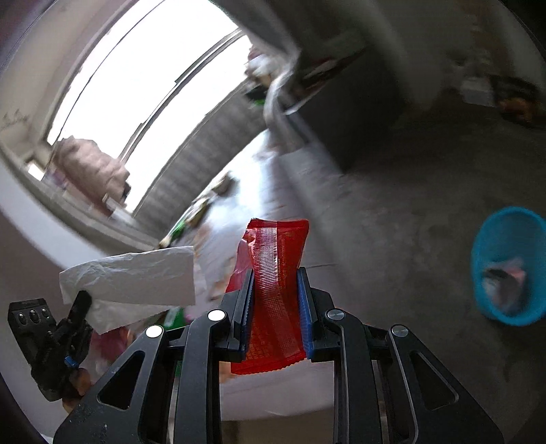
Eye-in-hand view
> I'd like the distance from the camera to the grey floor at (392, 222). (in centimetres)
It's roughly 68.9 centimeters from the lens.
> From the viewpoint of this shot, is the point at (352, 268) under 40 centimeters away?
No.
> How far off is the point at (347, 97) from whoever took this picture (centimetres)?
78.8 centimeters.
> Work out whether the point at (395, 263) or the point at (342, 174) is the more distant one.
I think the point at (342, 174).
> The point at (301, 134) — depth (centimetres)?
Somewhere near 90.7 centimeters.
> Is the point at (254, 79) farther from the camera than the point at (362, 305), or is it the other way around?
The point at (254, 79), I'd say.
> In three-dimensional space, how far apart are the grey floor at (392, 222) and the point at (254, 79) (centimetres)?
Roughly 139.6 centimeters in a straight line.
